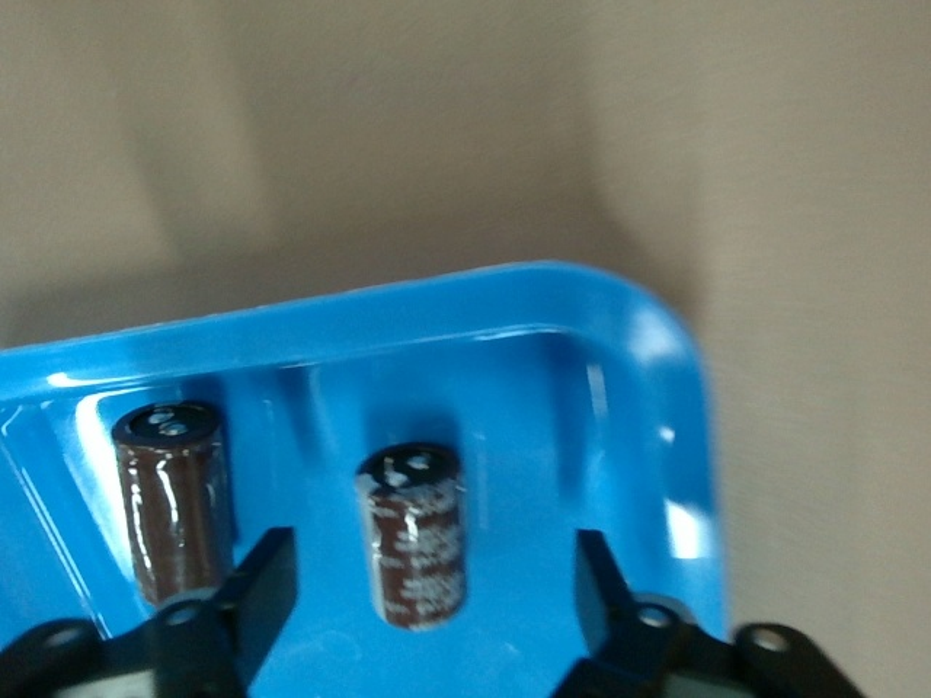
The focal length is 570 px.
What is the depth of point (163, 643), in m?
0.106
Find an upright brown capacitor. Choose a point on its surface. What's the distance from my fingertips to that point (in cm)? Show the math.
Where the fingertips would meet: pixel (434, 568), depth ≈ 16.4 cm
Upright brown capacitor: pixel (413, 535), depth ≈ 15.6 cm
Forward = object depth - fingertip depth = 15.6 - 16.4 = -0.8 cm
Right of the fingertips ≈ -0.5 cm
Down from the fingertips ≈ -1.2 cm
Total distance = √(forward² + right² + down²) = √((-0.8)² + (-0.5)² + (-1.2)²) = 1.5 cm
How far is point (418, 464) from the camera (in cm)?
16.3
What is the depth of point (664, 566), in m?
0.146
